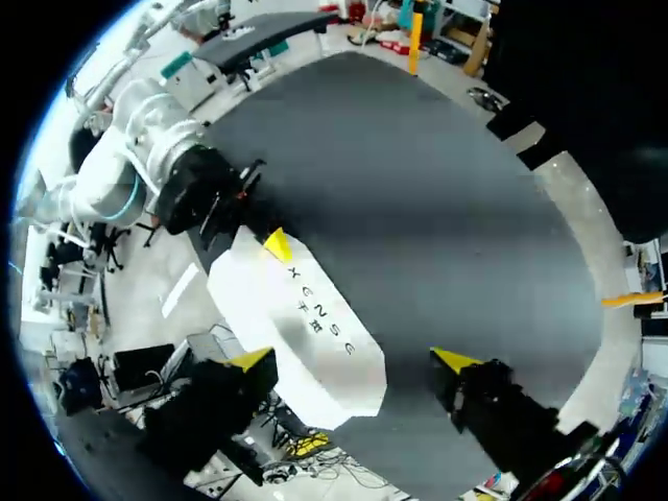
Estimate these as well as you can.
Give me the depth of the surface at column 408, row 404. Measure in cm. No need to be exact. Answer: 31 cm.
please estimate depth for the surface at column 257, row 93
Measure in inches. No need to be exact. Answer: 18 in.
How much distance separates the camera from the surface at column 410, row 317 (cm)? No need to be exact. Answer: 33 cm.
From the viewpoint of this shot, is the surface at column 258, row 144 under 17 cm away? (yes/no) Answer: No.
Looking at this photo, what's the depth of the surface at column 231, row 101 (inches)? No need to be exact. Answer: 57 in.
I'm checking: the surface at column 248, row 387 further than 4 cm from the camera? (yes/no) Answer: Yes.
